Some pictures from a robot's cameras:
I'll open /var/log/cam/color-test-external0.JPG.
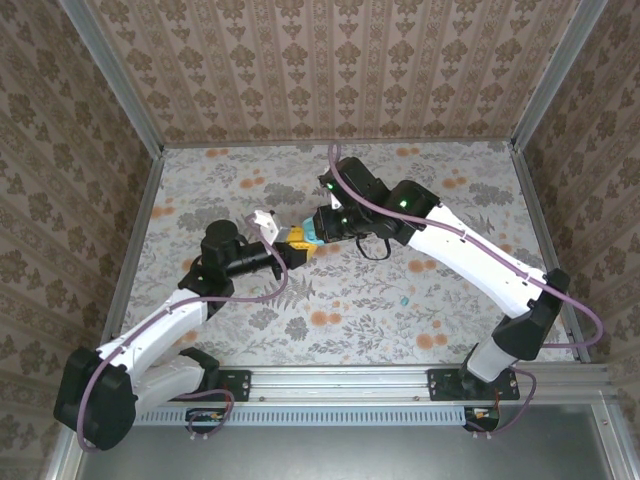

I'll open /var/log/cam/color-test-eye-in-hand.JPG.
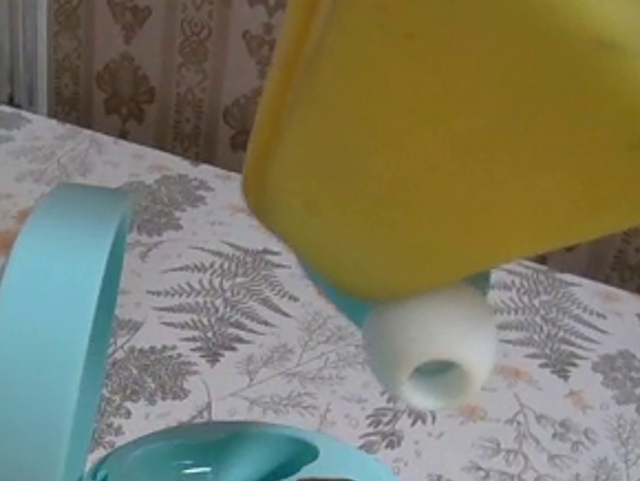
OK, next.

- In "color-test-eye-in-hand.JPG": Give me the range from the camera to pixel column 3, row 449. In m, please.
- 0.061 m.
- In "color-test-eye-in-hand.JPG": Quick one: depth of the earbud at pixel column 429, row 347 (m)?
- 0.075 m.
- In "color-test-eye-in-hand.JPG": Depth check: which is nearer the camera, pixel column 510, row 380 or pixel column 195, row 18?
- Pixel column 510, row 380.
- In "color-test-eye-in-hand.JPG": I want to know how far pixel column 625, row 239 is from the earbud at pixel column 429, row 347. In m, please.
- 0.712 m.
